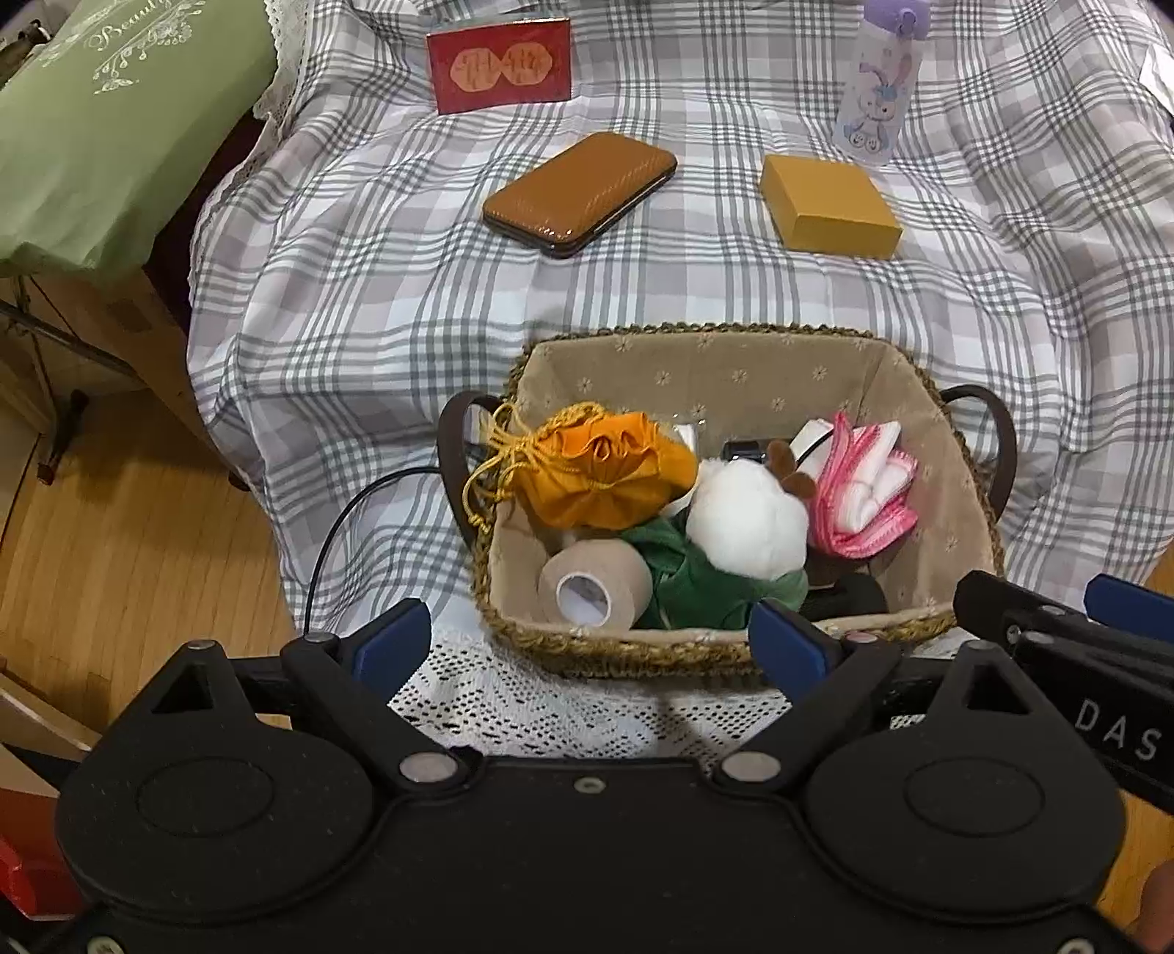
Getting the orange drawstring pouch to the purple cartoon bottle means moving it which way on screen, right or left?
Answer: right
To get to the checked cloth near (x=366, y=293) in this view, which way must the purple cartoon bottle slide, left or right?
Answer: left
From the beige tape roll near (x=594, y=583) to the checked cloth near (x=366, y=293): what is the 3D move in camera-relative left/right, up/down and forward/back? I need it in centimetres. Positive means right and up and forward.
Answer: -15.2, 17.0, 9.4
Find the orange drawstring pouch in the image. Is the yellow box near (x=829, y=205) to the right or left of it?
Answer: right
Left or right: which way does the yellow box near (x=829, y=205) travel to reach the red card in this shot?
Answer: left
